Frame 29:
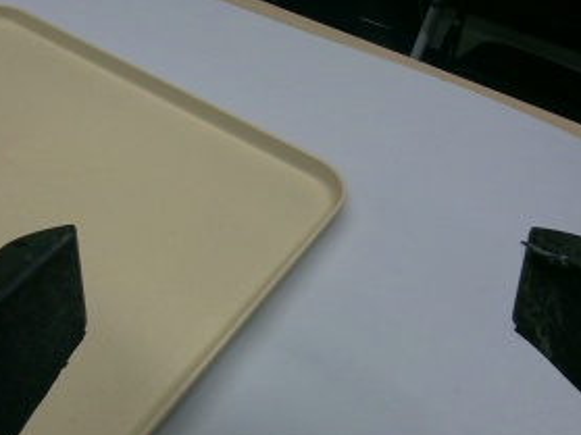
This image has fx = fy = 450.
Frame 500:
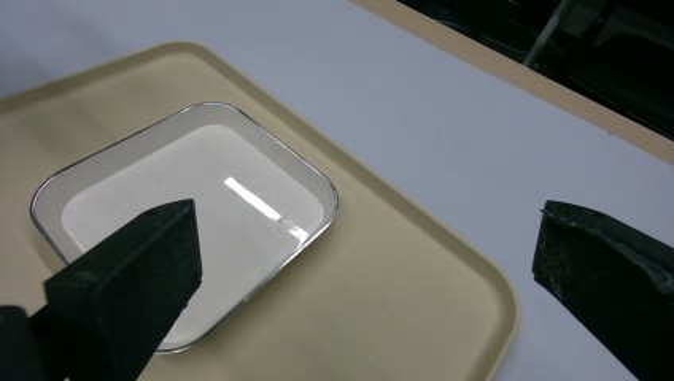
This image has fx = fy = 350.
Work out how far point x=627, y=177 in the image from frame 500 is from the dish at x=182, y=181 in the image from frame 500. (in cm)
38.8 cm
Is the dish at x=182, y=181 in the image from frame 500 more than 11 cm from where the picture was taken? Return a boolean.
true
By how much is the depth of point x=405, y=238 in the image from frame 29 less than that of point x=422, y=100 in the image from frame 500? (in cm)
5.4 cm
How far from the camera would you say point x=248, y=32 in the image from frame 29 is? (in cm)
48.4 cm
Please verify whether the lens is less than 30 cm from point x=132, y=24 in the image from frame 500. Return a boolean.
false
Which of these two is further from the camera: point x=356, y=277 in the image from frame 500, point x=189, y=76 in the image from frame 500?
point x=189, y=76 in the image from frame 500
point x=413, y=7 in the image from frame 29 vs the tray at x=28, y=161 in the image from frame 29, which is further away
point x=413, y=7 in the image from frame 29
